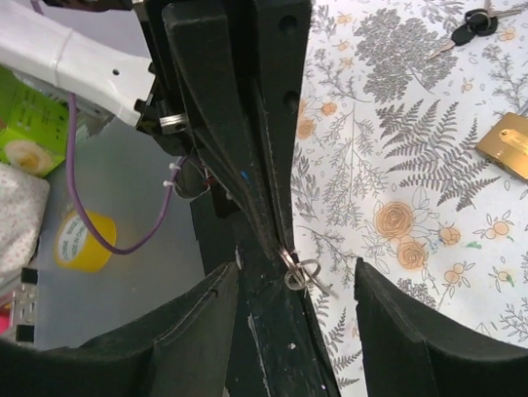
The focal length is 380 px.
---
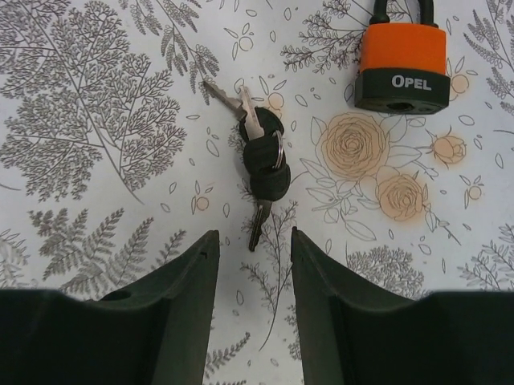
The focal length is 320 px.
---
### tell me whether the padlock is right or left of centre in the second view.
right

